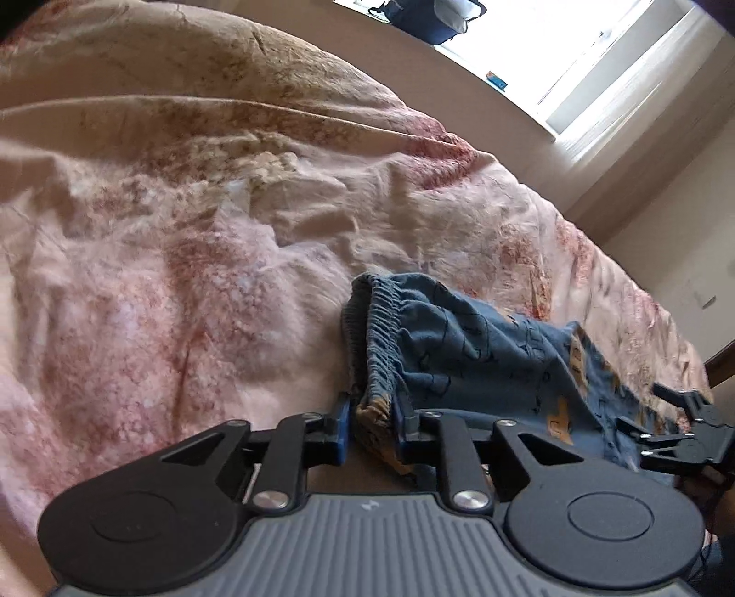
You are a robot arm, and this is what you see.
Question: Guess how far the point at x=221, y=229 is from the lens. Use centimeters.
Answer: Depth: 17.6 cm.

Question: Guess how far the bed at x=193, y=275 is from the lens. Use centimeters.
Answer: Depth: 15.5 cm.

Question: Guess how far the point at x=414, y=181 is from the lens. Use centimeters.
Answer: Depth: 27.8 cm.

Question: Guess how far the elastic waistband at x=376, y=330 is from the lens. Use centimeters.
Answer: Depth: 16.2 cm.

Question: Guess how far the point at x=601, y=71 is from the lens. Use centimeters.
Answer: Depth: 129.8 cm.

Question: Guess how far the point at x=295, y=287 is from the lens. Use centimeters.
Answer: Depth: 18.4 cm.

